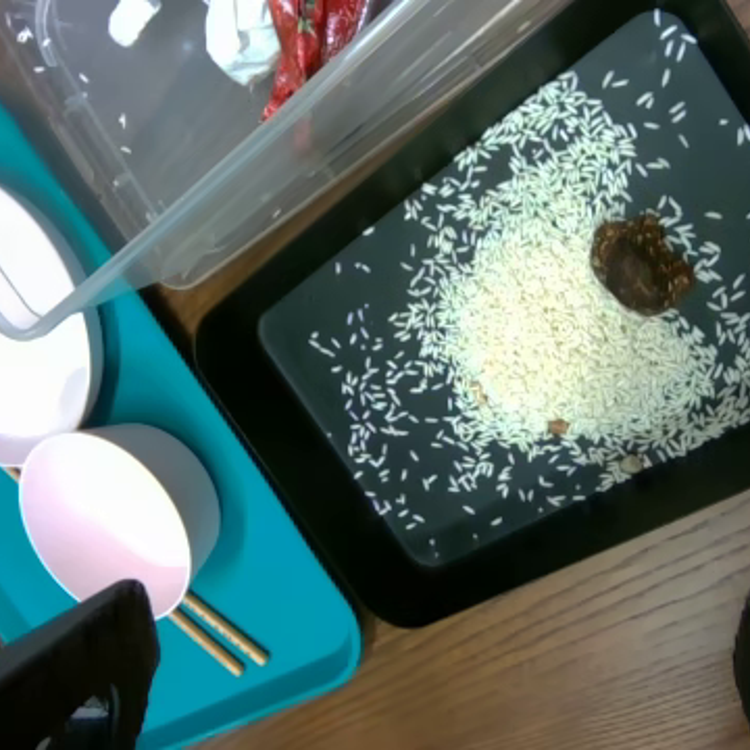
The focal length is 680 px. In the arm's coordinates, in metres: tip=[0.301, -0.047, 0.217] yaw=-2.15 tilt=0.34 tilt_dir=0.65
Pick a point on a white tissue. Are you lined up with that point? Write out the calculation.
White tissue: at (242, 34)
Spot straight below the gripper: (603, 304)
Error right in the picture ≈ -0.154 m
Error up in the picture ≈ 0.109 m
Picture right, in the arm's axes = (cos(yaw), sin(yaw)) = (cos(-2.15), sin(-2.15)) = (-0.547, -0.837)
Picture up, in the arm's axes = (-sin(yaw), cos(yaw)) = (0.837, -0.547)
Move = error right · picture right + error up · picture up = -0.154 · (-0.547, -0.837) + 0.109 · (0.837, -0.547) = (0.175, 0.069) m
Target = tip + move = (0.301, -0.047) + (0.175, 0.069) = (0.476, 0.022) m
Length of the move = √(0.175² + 0.069²) = 0.188 m
Lined up (within 0.02 m)? 0.188 ≥ 0.02, so no
